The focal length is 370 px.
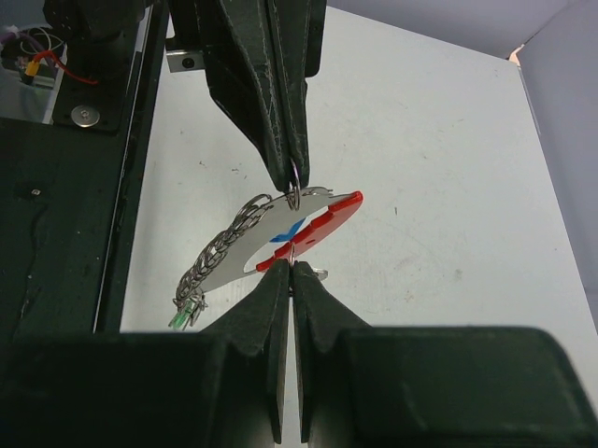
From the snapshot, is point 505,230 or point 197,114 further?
point 505,230

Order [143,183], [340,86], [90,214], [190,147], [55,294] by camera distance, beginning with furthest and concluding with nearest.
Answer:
[340,86] → [190,147] → [143,183] → [90,214] → [55,294]

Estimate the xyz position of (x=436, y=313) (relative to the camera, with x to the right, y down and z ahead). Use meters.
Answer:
(0.190, 0.123, 0.497)

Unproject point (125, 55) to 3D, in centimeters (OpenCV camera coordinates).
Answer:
(-20.8, -20.3, 44.2)

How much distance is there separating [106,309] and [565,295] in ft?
2.18

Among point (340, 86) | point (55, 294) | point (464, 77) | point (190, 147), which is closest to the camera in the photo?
point (55, 294)

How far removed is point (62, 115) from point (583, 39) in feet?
2.82

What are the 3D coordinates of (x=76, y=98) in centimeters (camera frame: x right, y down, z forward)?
(-26.2, -14.8, 43.2)

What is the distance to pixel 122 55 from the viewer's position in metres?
0.44

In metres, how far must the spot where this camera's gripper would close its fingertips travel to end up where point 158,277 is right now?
0.29

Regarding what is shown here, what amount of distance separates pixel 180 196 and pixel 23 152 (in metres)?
0.17

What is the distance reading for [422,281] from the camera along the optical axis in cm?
50.8

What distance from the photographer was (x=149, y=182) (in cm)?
43.3

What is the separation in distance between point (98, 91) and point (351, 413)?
51.0 centimetres

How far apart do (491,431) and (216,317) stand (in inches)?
15.69

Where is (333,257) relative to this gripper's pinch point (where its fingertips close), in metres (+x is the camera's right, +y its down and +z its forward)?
(0.049, 0.026, 0.327)

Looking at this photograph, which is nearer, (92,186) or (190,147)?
(92,186)

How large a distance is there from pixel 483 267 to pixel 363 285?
210 mm

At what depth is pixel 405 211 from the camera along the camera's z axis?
21.34 inches

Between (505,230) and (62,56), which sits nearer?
(62,56)

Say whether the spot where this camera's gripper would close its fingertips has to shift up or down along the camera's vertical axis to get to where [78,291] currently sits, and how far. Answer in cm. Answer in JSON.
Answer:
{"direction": "down", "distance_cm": 5.1}

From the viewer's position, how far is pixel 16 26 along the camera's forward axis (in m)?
0.45

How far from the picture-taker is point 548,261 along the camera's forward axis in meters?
0.60

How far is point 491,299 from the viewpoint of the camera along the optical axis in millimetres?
536

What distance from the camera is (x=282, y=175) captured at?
144mm

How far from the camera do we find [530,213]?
0.63 m

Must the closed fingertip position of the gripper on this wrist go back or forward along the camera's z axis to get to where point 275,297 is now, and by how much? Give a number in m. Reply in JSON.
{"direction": "back", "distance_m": 0.047}
